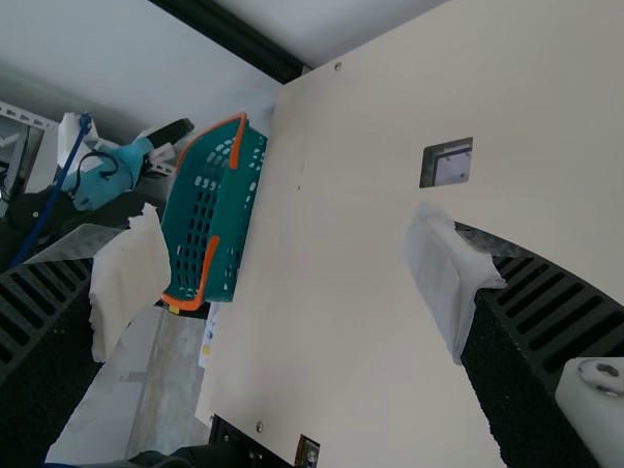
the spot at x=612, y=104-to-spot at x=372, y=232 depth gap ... 171mm
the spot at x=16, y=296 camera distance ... 73mm
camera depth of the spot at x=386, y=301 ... 461mm
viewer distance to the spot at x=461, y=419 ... 362mm
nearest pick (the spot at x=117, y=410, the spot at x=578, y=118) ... the spot at x=578, y=118
